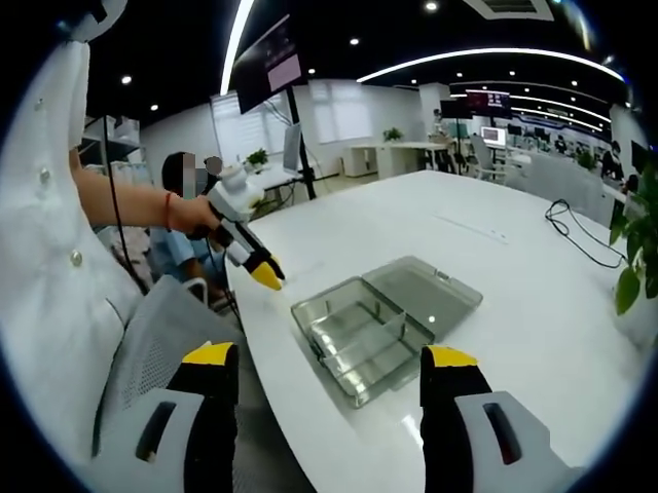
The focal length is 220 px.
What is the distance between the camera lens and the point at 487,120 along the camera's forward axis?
305.8 centimetres

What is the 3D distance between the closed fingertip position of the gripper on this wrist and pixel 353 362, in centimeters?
14.5

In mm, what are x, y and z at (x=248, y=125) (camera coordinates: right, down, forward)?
(-1895, -2947, 4222)

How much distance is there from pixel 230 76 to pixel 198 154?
6.490ft

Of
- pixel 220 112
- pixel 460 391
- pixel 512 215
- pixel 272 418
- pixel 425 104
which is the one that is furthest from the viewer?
pixel 425 104

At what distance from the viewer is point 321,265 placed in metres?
0.46

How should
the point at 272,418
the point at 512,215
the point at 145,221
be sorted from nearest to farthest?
the point at 272,418, the point at 145,221, the point at 512,215

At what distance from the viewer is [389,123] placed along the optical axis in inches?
207.63

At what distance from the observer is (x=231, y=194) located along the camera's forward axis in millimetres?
287

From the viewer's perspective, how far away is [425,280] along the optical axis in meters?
0.33

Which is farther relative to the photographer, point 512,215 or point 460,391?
point 512,215

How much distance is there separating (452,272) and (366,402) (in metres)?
0.28

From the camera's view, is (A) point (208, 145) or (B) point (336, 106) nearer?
(A) point (208, 145)

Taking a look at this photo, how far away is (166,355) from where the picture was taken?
0.530ft

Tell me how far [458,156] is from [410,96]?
3780mm

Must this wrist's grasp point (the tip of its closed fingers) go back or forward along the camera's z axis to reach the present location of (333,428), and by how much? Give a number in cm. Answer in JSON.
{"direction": "forward", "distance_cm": 4.9}

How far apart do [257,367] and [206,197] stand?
26.4cm

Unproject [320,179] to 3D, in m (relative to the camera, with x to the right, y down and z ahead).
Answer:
(-0.226, -1.776, 5.115)

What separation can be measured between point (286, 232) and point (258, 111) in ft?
16.55

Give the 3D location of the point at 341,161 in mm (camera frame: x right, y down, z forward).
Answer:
(310, -2265, 5142)

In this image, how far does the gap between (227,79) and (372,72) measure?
355.1 cm

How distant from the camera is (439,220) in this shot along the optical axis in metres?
0.56

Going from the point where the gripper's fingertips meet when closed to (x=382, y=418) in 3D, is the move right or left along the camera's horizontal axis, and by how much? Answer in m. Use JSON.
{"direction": "right", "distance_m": 0.053}

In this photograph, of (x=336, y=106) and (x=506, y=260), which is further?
(x=336, y=106)

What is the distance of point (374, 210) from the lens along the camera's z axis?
2.305 feet

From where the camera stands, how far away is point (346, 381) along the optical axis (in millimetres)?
225

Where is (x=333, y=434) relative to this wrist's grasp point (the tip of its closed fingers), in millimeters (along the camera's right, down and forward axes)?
(0, 130, 42)
